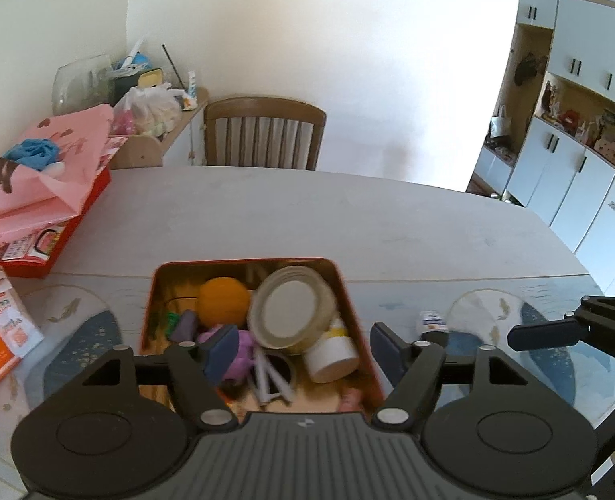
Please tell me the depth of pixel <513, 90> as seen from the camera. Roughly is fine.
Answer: That's 225 cm.
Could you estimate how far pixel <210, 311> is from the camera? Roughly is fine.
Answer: The camera is 25 cm from pixel <210, 311>.
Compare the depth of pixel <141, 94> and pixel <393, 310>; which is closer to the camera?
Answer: That would be pixel <393, 310>.
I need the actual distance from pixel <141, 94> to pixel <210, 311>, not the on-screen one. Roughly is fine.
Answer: That's roughly 55 cm.
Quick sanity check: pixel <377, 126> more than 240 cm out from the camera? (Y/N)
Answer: N
